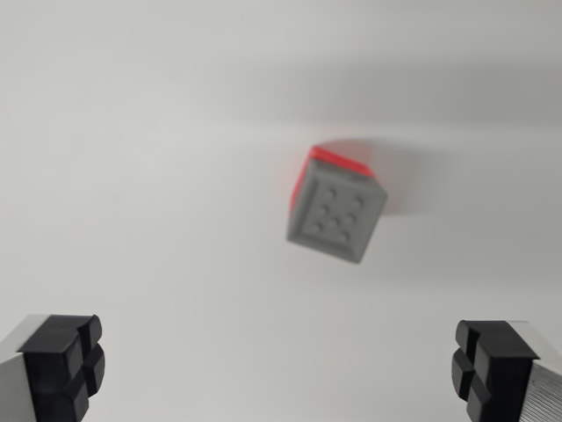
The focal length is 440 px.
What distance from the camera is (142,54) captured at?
15.12 inches

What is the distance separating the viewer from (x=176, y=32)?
37.9 centimetres

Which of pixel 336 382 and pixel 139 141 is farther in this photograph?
pixel 336 382

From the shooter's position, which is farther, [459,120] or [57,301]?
[57,301]

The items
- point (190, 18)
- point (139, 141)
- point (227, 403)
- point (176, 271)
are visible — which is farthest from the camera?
point (227, 403)

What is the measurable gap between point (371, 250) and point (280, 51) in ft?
0.646

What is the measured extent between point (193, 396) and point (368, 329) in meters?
0.196

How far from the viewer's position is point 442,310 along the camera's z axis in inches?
17.03

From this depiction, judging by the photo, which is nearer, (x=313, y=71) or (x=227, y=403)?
(x=313, y=71)

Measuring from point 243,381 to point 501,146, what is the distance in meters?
0.335

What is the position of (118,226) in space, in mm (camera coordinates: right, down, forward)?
(-161, 13, 423)

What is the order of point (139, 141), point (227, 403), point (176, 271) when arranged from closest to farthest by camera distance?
1. point (139, 141)
2. point (176, 271)
3. point (227, 403)

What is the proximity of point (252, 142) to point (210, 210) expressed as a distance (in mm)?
75

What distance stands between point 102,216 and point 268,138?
0.174m

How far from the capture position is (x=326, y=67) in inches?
15.04

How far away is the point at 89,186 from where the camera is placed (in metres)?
0.415

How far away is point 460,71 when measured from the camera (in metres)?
0.379

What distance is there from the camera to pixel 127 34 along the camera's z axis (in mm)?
381

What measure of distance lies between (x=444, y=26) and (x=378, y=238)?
190 mm

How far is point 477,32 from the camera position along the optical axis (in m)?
0.371

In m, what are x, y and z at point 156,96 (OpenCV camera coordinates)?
(-0.116, -0.102, 0.393)

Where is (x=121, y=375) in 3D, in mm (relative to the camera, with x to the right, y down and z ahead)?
(-172, 169, 463)

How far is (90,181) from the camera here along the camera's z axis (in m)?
0.413
